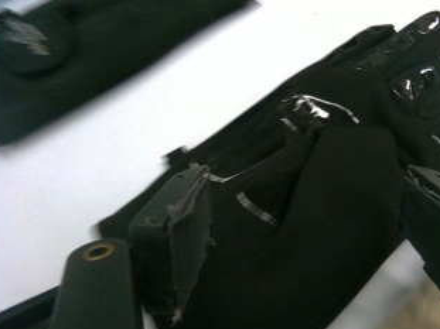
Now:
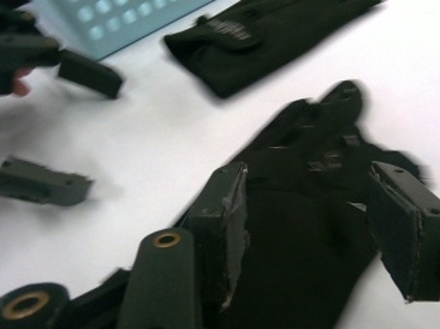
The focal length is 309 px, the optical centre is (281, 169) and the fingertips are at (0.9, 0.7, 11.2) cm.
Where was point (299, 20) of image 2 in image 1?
[138, 23]
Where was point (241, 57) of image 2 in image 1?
[37, 82]
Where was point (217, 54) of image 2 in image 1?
[3, 77]
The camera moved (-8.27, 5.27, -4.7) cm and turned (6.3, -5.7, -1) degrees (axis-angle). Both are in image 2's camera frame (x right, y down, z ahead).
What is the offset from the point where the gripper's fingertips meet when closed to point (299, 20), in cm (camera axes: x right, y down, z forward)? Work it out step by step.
In image 1: (138, 23)
Lens distortion: small
Corrected for the turn = (138, 23) rotated by (-6.3, 5.7, 1) degrees = (181, 65)
Parallax in x = 181 - 299 = -118 px
Pixels from centre = 181 - 281 = -100 px
Depth = (focal length · move right - pixels from centre · move ahead) / parallax = (309 · (-8.27) - (-100) · (-4.7)) / (-118) = (-2555.43 - 470) / (-118) = -3025.43 / (-118) = 25.6 cm
Right of the camera = (x - centre x) · depth / focal length = (299 - 281) · 25.6 / 309 = 1.5 cm
Down from the camera = (y - centre y) · depth / focal length = (20 - 169) · 25.6 / 309 = -12.3 cm
Offset = (right, down, depth) - fingertips = (1.5, -12.3, 25.6) - (0.9, 0.7, 11.2) = (0.6, -13.0, 14.4) cm
Would closing now pinch that exact spot? no
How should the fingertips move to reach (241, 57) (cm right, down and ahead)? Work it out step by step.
In image 1: (37, 82)
Lens distortion: small
Corrected for the turn = (37, 82) rotated by (-6.3, 5.7, 1) degrees = (89, 119)
Parallax in x = 89 - 241 = -152 px
Pixels from centre = 89 - 281 = -192 px
Depth = (focal length · move right - pixels from centre · move ahead) / parallax = (309 · (-8.27) - (-192) · (-4.7)) / (-152) = (-2555.43 - 902.4) / (-152) = -3457.83 / (-152) = 22.7 cm
Right of the camera = (x - centre x) · depth / focal length = (241 - 281) · 22.7 / 309 = -2.9 cm
Down from the camera = (y - centre y) · depth / focal length = (57 - 169) · 22.7 / 309 = -8.2 cm
Offset = (right, down, depth) - fingertips = (-2.9, -8.2, 22.7) - (0.9, 0.7, 11.2) = (-3.8, -8.9, 11.5) cm
Would closing now pinch that exact spot? no
